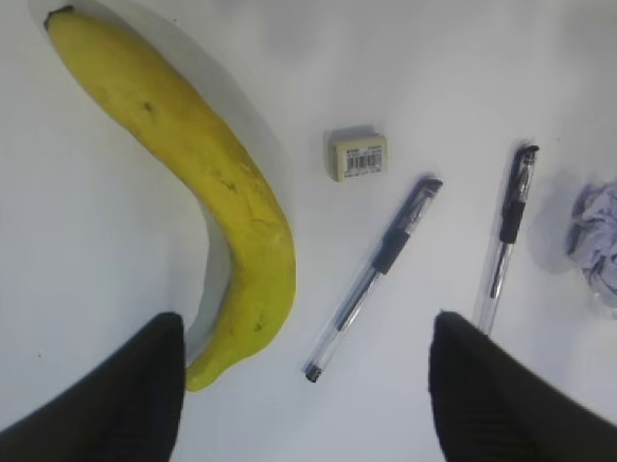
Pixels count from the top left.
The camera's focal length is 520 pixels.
> Say the depth of the surface at x=565, y=383. (Unit: cm)
46.3 centimeters
> What's the spatial distance between the surface at x=565, y=383 and the surface at x=611, y=155? (Unit: cm)
20.3 centimeters
> Estimate, in the real 3D scene, the distance from the surface at x=544, y=282 to the surface at x=303, y=13. (Unit: cm)
27.6 centimeters
> How much distance separates the camera from the surface at x=303, y=13? (Unit: cm)
25.5 centimeters
> Is the surface at x=611, y=155 more in the foreground than the surface at x=215, y=192?
No
> Measured from the camera, is the surface at x=544, y=282 farther than the surface at x=173, y=247?
Yes
> Compute the depth of the surface at x=515, y=153 in camera coordinates. (Unit: cm)
34.5 centimeters
